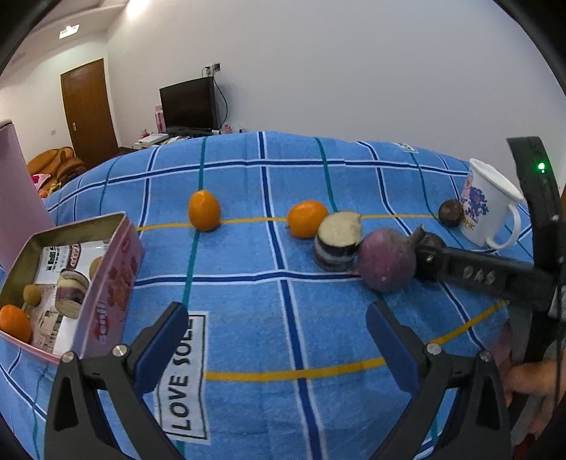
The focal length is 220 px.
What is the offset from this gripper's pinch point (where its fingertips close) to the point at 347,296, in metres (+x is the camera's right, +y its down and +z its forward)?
(0.056, 0.008, 0.031)

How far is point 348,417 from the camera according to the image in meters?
0.091

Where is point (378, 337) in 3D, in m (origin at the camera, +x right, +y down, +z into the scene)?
(0.049, 0.046, 0.089)

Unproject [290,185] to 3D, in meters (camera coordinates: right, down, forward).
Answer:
(0.017, -0.068, 0.256)

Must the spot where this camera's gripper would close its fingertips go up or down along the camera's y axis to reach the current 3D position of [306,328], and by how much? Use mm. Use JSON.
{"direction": "down", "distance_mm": 24}

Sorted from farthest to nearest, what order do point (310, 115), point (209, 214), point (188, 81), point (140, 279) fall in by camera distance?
point (188, 81)
point (310, 115)
point (209, 214)
point (140, 279)

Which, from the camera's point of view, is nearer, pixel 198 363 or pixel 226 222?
pixel 198 363

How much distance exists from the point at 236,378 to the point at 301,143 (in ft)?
0.890

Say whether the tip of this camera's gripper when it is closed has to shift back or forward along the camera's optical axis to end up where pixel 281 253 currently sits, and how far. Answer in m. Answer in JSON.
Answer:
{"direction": "forward", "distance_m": 0.065}

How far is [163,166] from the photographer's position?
25.1 cm

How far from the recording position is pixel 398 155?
0.266 metres

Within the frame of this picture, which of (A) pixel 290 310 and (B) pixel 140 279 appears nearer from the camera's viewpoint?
(A) pixel 290 310

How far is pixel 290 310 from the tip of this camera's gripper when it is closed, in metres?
0.026

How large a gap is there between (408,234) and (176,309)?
0.785ft

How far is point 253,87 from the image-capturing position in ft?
4.023

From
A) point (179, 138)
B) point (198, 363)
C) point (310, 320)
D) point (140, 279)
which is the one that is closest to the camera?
point (198, 363)

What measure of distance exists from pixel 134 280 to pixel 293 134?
0.267m

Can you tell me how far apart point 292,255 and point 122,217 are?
0.560ft

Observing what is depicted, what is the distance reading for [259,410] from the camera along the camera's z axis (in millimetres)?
97

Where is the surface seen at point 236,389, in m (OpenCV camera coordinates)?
(-0.024, 0.089, 0.107)

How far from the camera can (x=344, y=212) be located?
0.176 meters

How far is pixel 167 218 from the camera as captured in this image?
23.4cm

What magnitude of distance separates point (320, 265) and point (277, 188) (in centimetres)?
11.7

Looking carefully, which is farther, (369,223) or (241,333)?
(369,223)

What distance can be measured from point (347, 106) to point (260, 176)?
3.598 feet

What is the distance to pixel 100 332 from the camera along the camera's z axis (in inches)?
4.08

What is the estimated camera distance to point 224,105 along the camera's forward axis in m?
1.431
